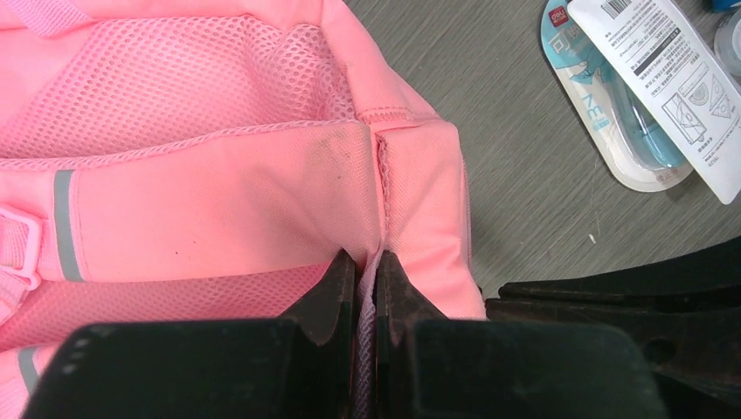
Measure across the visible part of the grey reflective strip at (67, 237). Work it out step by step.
Real span: about 4.4 cm
Opposite edges: (61, 170), (71, 280)
Span in the image = sqrt((71 - 61)^2 + (280 - 170)^2) = 110 px
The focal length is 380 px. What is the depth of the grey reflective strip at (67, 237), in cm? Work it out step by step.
Distance = focal length * real span / span in the image = 380 * 4.4 / 110 = 15.2 cm
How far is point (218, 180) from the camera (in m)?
0.139
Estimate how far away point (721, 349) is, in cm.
9.3
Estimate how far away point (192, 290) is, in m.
0.149
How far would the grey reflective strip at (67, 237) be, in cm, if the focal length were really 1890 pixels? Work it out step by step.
Distance = focal length * real span / span in the image = 1890 * 4.4 / 110 = 75.6 cm
